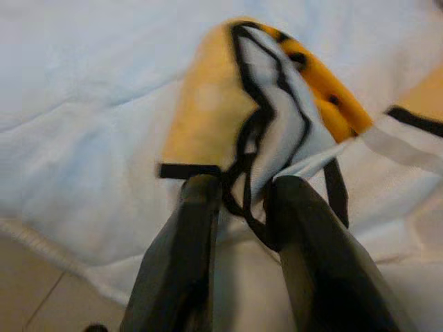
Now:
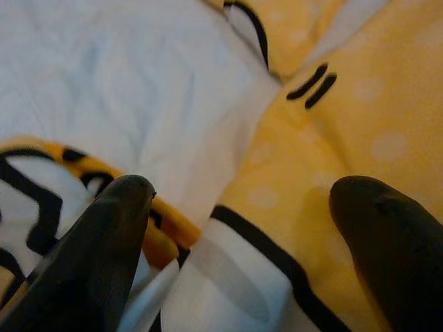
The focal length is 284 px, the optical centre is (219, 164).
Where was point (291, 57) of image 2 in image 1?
out of view
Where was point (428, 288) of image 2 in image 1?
on the gripper
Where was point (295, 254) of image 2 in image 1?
out of view
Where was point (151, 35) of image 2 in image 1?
out of view
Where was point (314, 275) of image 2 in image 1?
out of view
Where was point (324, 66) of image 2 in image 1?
out of view
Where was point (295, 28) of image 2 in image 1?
out of view
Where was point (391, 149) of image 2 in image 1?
out of view
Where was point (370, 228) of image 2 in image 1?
on the gripper
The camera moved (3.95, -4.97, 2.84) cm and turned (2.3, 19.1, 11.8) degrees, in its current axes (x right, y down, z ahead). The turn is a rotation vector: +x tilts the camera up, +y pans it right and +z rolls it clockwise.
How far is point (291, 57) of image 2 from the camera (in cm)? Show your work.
In image 1: out of view, so can't triangulate
Depth ≈ 18.9 cm
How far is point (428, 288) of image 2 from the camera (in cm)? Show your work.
In image 1: it moves with the camera, so can't triangulate
Depth ≈ 6.0 cm
